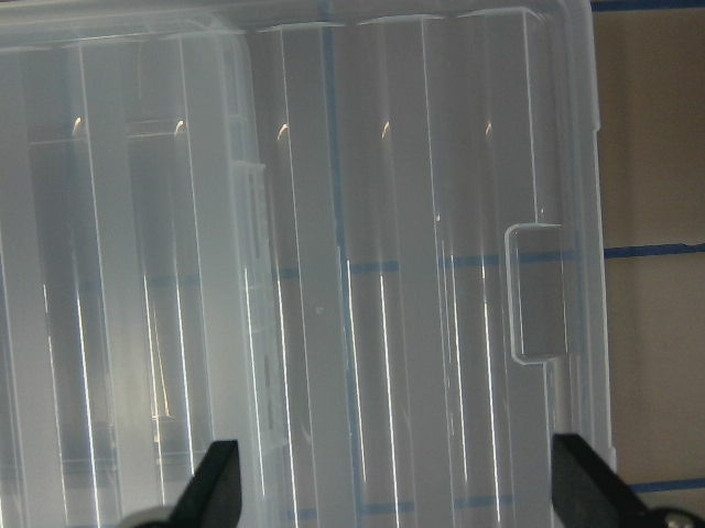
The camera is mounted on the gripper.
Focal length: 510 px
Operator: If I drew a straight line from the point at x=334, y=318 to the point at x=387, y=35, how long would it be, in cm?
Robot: 27.4 cm
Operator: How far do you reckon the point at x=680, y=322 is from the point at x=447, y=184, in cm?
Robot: 26.9 cm
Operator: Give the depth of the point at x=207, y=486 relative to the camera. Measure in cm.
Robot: 12.1 cm
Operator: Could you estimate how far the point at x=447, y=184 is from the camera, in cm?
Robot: 49.3 cm
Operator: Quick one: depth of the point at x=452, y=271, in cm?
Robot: 49.6 cm
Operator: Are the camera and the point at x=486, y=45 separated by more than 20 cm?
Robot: yep
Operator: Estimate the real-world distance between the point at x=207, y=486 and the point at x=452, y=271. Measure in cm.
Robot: 40.0 cm
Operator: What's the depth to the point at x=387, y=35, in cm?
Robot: 48.4 cm
